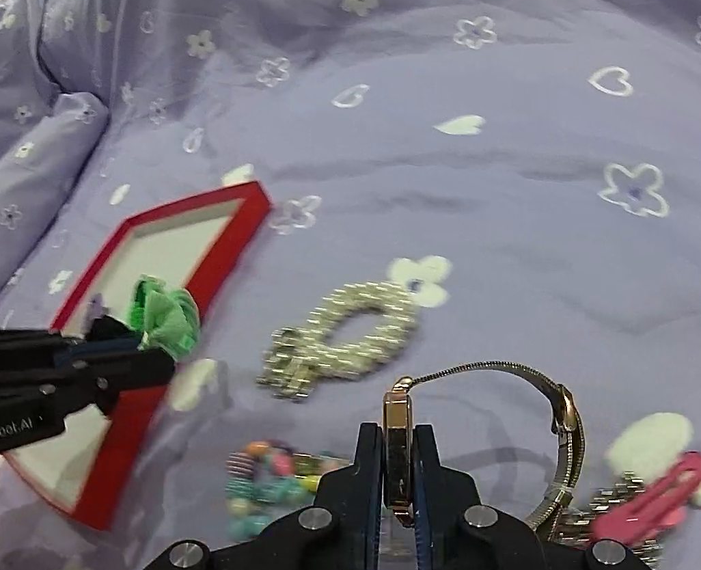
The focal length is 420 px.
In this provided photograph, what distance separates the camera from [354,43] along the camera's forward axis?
423 millimetres

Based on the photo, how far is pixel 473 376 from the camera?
17.4cm

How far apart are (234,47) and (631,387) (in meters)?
0.565

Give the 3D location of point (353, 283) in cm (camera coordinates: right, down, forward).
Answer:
(0.2, -0.1, 24.4)

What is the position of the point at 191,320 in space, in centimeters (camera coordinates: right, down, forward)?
(-7.7, 1.6, 19.3)

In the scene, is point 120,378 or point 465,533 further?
point 120,378

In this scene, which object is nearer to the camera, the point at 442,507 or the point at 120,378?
the point at 442,507

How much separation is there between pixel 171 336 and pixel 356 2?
1.367 feet

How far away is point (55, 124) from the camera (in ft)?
2.098

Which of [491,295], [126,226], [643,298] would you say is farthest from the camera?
[126,226]

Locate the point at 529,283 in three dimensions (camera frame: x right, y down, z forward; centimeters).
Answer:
(8.7, -0.2, 19.4)

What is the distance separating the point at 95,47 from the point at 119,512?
2.588ft

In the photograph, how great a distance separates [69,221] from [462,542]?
745mm

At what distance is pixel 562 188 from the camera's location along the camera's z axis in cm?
22.3

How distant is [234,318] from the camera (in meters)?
0.270

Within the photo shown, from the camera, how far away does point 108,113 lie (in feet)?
2.301

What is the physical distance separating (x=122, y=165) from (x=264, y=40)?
1.014 feet

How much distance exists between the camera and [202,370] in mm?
245

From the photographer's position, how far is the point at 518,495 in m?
0.134

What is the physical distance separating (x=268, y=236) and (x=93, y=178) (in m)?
0.535

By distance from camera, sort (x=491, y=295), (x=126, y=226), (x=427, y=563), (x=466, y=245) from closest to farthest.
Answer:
1. (x=427, y=563)
2. (x=491, y=295)
3. (x=466, y=245)
4. (x=126, y=226)

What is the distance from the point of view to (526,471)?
0.139 m

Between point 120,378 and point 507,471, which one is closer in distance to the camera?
point 507,471
